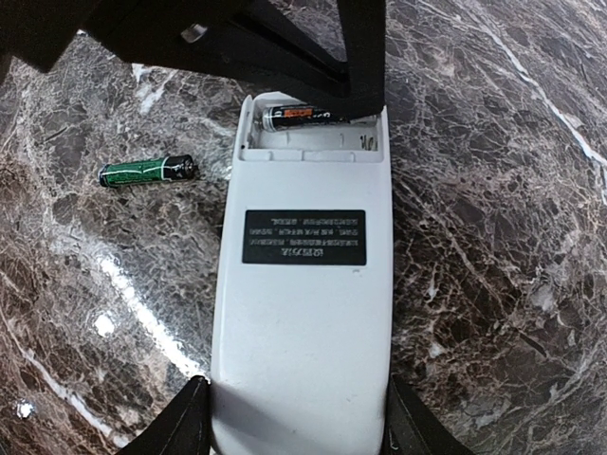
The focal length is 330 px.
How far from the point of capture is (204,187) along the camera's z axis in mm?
123

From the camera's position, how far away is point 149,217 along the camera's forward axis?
12.2 cm

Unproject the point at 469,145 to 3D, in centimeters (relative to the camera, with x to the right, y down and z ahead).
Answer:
(7.2, -3.4, 11.9)

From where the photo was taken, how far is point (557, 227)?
10.7 centimetres

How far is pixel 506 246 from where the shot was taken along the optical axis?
4.23 inches

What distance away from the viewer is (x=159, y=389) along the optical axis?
0.343 ft

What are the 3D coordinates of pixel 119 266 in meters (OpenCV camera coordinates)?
(-0.070, 0.016, 0.118)

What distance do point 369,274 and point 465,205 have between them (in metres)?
0.05

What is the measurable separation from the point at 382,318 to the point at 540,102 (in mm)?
136

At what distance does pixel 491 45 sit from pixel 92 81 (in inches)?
8.66

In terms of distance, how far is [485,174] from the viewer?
0.378ft

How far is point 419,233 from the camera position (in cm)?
11.2

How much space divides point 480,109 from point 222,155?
4.51 inches

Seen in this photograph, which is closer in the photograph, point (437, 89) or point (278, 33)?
point (278, 33)

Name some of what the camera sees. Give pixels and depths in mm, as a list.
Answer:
- loose battery (147, 172): 117 mm
- table (493, 190): 113 mm
- seated battery (296, 116): 110 mm

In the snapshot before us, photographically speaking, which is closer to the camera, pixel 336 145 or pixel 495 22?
pixel 336 145

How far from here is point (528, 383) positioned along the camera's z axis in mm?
93

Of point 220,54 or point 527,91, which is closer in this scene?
point 220,54
